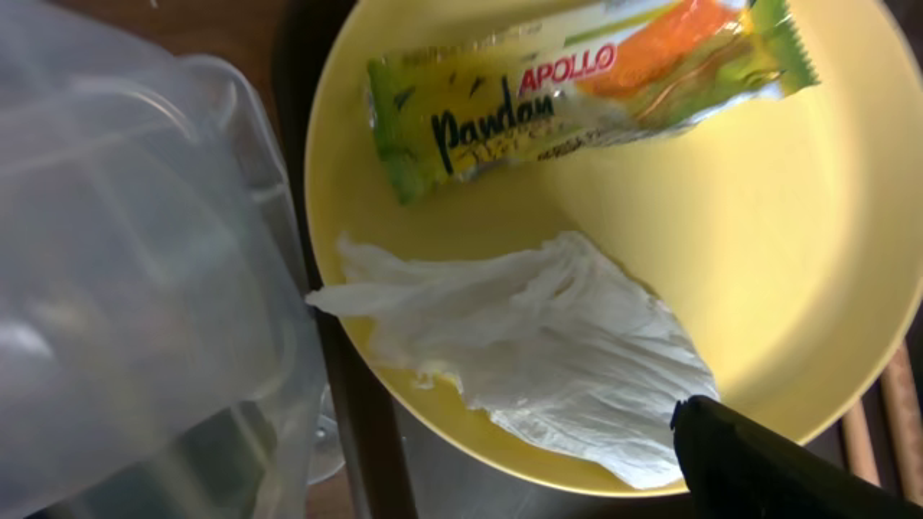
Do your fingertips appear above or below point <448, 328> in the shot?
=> Below
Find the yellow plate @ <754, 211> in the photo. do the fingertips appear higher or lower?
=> Lower
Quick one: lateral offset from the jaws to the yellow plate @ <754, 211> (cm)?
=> Right 9.5 centimeters
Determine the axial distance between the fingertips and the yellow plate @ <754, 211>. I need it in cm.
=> ~7.2 centimeters
